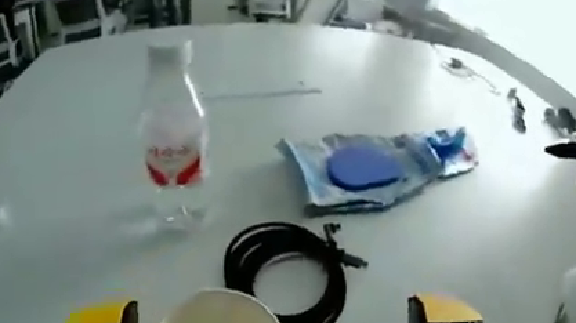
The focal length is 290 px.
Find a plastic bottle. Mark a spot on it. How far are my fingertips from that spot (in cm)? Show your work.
Where the fingertips would meet: at (257, 291), depth: about 12.4 cm
Plastic bottle: at (173, 118), depth: about 20.4 cm
Forward = object depth - fingertip depth = 20.4 - 12.4 = 8.0 cm
Right of the fingertips: about -6.3 cm
Down from the fingertips: about -9.4 cm
Straight-line distance = sqrt(forward^2 + right^2 + down^2) = sqrt(8.0^2 + (-6.3)^2 + (-9.4)^2) = 13.9 cm
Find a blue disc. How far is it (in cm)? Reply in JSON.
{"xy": [363, 166], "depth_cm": 36.7}
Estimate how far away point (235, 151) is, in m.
0.387
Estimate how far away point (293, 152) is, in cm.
34.9
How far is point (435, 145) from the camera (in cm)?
39.8
